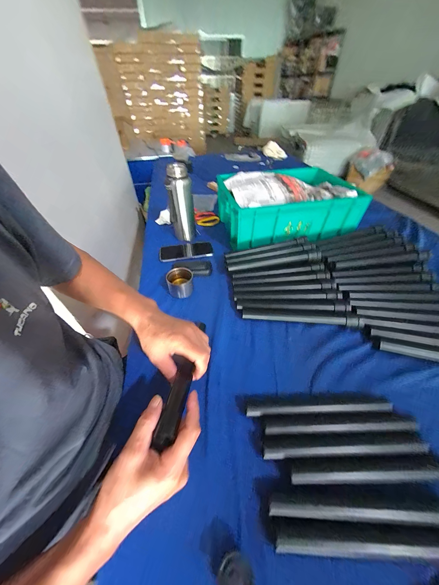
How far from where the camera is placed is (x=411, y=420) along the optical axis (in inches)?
11.55

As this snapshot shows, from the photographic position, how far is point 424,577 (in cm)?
20.5

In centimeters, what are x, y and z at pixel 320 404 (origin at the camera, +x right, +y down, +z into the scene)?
(15.8, 17.5, 31.5)

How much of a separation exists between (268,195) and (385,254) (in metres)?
0.352

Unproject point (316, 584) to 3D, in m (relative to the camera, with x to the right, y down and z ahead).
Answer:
(0.101, 0.304, 0.210)

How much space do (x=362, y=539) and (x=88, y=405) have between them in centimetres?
36.0

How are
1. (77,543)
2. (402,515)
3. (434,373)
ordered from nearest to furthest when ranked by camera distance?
1. (77,543)
2. (402,515)
3. (434,373)

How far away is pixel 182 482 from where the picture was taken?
22.6 cm

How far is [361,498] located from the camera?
23.9 centimetres

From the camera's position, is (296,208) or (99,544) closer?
(99,544)

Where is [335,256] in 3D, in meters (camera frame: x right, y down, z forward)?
(0.316, -0.099, 0.550)

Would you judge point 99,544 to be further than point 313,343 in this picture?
No

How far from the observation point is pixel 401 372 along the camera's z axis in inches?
13.99

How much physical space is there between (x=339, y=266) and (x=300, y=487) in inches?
18.74

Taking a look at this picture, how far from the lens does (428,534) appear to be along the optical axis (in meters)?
0.218

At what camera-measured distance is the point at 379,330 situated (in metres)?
0.406

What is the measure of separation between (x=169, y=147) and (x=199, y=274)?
1.477 m

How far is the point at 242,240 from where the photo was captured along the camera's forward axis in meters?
0.600

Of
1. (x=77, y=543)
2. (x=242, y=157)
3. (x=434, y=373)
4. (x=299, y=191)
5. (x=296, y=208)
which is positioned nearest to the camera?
(x=77, y=543)

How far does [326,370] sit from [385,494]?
0.157 meters

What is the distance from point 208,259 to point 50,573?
561 mm

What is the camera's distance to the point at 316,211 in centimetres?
56.4

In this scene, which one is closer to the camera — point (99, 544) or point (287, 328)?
point (99, 544)
